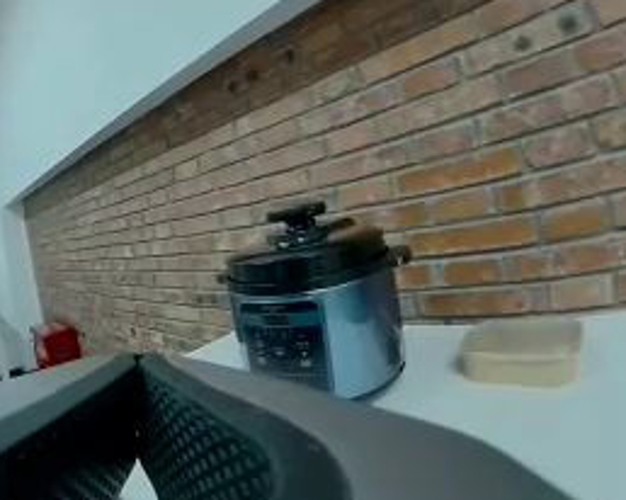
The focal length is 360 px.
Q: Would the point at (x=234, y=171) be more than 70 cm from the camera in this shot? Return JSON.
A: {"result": true}
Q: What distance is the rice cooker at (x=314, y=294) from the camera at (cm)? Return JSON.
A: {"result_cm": 47.9}
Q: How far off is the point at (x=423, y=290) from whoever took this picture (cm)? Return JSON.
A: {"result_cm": 78.7}
